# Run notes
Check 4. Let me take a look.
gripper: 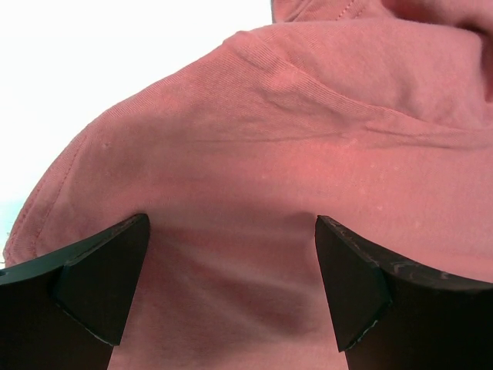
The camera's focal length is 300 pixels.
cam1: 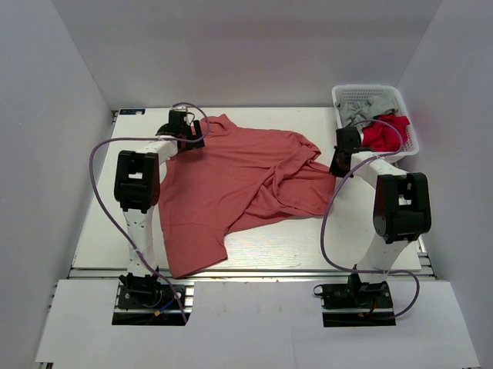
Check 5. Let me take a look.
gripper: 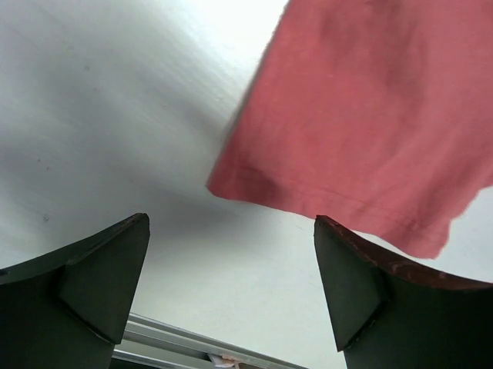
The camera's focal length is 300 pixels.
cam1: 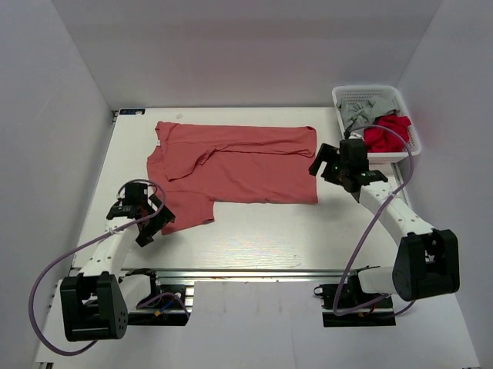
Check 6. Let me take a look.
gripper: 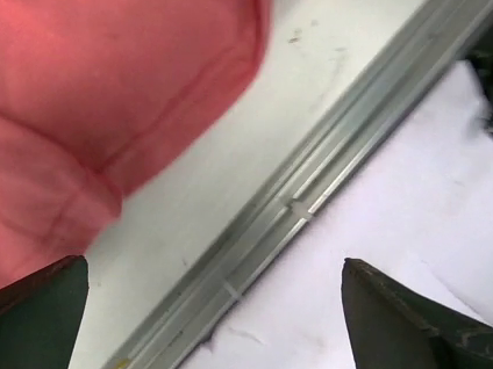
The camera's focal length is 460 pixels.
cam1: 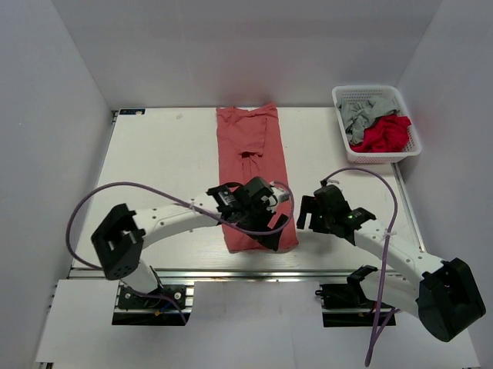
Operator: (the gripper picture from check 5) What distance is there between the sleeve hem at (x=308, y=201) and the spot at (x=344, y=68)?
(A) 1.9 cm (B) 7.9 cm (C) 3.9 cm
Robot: (B)
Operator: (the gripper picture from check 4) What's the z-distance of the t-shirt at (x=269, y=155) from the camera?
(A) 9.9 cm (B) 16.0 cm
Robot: (B)
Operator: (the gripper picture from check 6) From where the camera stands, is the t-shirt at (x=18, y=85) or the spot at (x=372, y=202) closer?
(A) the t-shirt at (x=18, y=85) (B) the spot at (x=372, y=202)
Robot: (A)
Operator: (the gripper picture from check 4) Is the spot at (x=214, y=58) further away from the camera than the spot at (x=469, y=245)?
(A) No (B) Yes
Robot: (A)
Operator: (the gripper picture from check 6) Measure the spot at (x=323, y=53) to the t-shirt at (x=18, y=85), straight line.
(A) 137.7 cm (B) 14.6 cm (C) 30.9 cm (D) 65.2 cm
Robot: (B)
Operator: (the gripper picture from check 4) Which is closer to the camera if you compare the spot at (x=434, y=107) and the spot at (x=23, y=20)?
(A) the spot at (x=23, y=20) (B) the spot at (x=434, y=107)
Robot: (A)
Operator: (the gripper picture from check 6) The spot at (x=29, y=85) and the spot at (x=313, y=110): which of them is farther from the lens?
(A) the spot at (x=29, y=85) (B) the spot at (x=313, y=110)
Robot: (B)
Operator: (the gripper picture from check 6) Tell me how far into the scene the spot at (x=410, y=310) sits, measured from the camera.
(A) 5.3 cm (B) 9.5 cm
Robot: (B)
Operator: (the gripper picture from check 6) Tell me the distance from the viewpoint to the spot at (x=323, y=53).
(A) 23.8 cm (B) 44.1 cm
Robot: (A)
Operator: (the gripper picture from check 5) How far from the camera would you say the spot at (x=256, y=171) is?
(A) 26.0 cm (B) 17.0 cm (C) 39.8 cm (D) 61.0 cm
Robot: (B)
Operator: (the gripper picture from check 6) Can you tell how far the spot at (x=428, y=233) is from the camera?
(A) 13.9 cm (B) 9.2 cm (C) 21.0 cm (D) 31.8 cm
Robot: (D)
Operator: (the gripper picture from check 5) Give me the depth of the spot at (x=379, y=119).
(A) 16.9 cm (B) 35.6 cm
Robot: (A)
